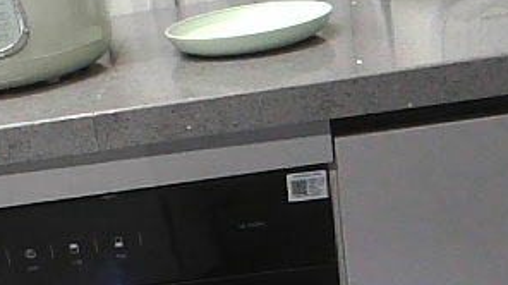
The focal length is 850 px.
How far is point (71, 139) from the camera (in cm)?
82.9
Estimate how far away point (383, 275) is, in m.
0.876
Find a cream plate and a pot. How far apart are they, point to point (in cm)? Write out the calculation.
Cream plate: at (196, 40), depth ~ 94.9 cm
Pot: at (19, 24), depth ~ 91.2 cm
Offset across the image ~ 19.2 cm
Depth offset = 94.9 - 91.2 = 3.7 cm
Total distance = sqrt(offset across the image**2 + depth offset**2) = sqrt(19.2**2 + 3.7**2) = 19.6 cm
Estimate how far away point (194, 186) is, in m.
0.856
